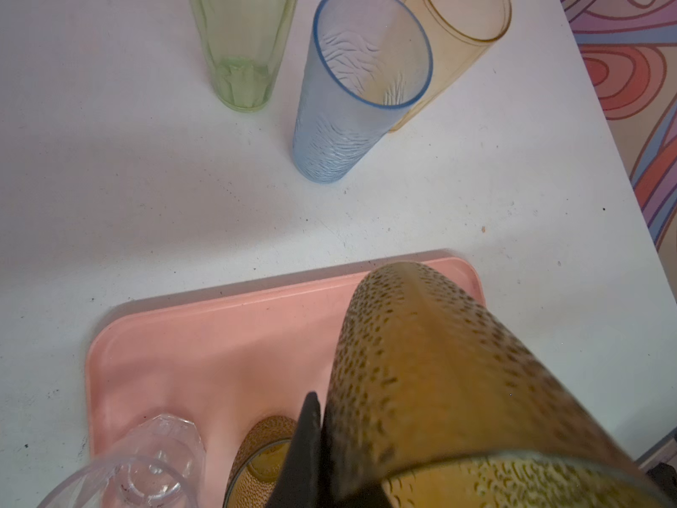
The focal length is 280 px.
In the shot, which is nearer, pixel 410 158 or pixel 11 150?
pixel 11 150

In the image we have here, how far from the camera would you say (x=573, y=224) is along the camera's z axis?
418mm

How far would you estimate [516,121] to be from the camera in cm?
41.5

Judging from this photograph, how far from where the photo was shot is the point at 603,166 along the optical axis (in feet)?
1.510

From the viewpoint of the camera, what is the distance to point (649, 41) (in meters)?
0.465

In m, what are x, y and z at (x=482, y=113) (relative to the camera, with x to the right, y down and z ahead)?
(0.197, -0.180, 0.397)

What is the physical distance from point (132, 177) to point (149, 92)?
0.081 meters

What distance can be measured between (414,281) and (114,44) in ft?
1.141

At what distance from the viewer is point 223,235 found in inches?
10.44

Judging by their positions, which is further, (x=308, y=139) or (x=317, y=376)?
(x=317, y=376)

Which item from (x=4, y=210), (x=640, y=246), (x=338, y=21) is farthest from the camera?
(x=640, y=246)

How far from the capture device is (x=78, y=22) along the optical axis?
25.2 centimetres

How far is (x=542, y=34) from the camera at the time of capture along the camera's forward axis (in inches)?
18.32

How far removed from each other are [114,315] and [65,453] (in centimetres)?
9.7

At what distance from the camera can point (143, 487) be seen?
0.215 m

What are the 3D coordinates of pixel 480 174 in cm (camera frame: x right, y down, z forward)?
(18.3, -9.7, 37.8)

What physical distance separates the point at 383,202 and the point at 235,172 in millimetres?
162

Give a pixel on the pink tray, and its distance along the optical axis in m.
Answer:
[224,343], 0.249 m

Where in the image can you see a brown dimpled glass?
(444,374)
